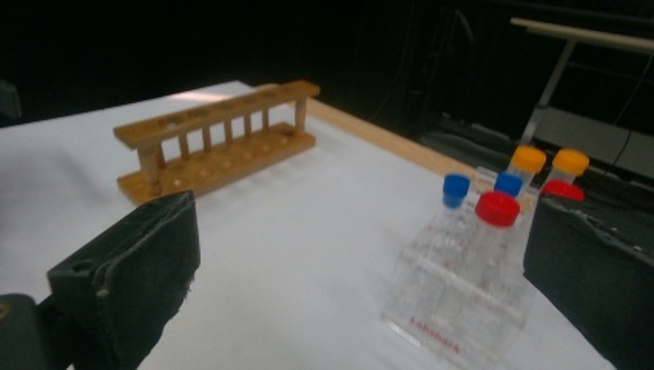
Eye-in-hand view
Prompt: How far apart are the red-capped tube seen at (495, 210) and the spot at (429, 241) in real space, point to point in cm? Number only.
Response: 6.7

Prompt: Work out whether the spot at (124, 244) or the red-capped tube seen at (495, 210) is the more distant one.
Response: red-capped tube seen at (495, 210)

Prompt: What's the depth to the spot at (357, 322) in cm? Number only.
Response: 25.4

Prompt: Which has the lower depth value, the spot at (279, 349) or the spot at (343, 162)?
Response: spot at (279, 349)

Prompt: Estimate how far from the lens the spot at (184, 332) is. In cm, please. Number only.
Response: 23.6

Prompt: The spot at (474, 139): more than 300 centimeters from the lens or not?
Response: nope

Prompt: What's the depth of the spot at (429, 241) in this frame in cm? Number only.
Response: 23.6

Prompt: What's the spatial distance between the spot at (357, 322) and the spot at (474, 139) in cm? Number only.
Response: 200.3

